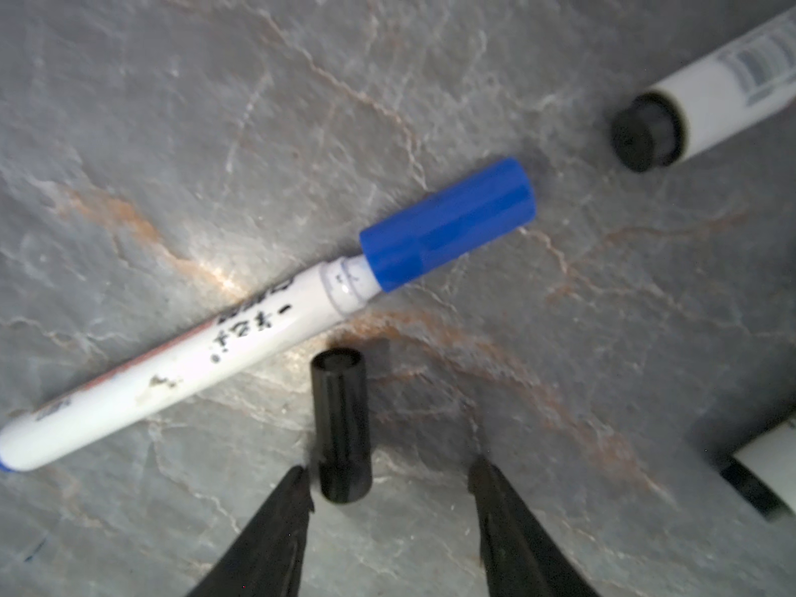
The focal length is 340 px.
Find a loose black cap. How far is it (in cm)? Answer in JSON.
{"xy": [341, 423], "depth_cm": 8.1}
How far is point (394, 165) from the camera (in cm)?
7.5
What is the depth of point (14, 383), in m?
0.096
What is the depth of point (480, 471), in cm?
9.1
